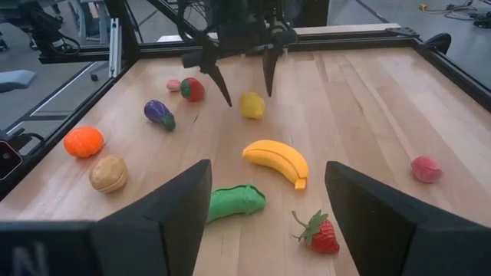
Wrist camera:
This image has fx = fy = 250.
Please report the offset of the banana from the fingertips as a signed x, y, z triple in cm along the camera axes x forward, y left, z up.
(21.7, -1.9, -0.3)
